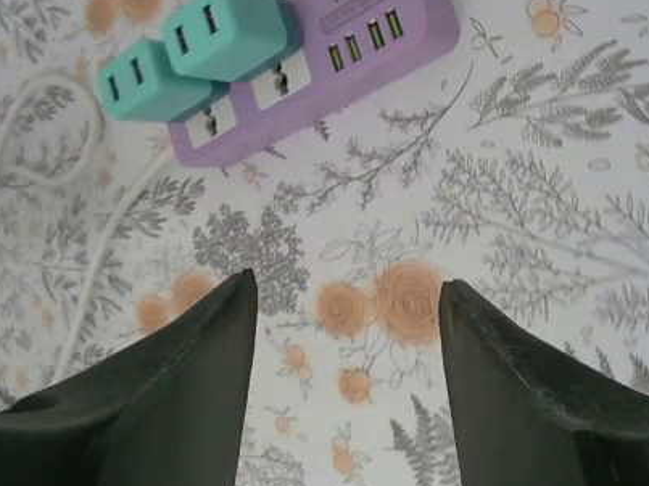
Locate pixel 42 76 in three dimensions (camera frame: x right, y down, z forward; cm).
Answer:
(-20.0, -11.9, 45.1)

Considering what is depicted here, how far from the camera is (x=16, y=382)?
522 millimetres

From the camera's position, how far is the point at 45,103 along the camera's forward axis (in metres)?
0.453

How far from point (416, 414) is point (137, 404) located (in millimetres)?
252

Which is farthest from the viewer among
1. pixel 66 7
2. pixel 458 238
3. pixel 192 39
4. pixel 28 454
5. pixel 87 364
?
pixel 87 364

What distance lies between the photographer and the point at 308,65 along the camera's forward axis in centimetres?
28.2

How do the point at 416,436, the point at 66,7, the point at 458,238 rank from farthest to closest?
the point at 66,7 > the point at 416,436 > the point at 458,238

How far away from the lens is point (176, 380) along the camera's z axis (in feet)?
0.283

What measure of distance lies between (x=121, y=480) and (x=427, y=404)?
255 millimetres

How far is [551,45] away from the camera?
0.249 meters

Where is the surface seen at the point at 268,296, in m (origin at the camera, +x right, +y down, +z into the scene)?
(-0.031, 0.030, 0.356)

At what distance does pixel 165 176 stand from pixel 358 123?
0.470ft

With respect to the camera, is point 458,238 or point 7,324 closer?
point 458,238

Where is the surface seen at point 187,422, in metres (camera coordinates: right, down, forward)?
(-0.019, 0.025, 0.090)

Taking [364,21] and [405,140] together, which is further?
[405,140]

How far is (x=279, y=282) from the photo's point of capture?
0.349m

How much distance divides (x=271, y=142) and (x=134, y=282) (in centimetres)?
15.2

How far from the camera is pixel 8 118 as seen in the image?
1.581ft

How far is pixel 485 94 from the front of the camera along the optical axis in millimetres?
268

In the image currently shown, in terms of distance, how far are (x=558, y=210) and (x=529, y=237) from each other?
0.017m

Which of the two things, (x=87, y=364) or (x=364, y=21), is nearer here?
(x=364, y=21)

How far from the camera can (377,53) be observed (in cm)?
26.2

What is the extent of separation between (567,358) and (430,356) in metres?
0.210
